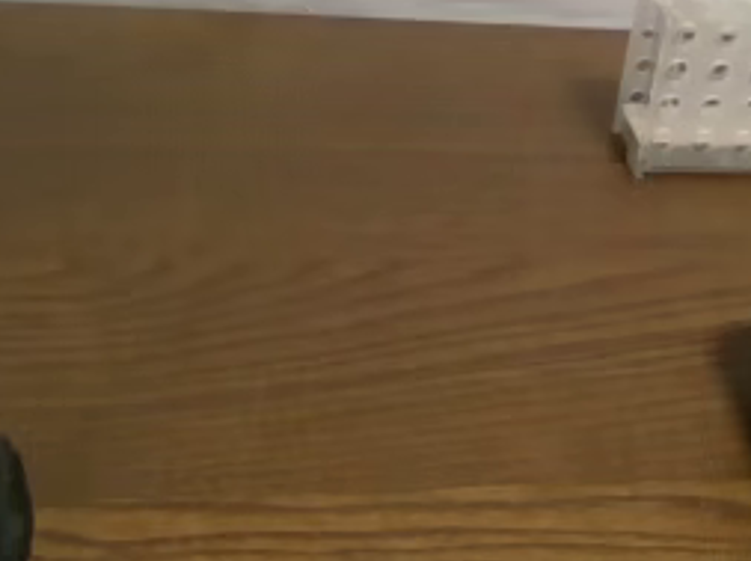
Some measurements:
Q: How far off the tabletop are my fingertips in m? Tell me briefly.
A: The tips are 0.175 m up.
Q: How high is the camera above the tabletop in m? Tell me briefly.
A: The camera is at 0.255 m.
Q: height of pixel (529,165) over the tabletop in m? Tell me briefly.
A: Its height is 0.000 m.
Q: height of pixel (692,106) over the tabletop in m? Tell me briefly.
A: Its height is 0.037 m.
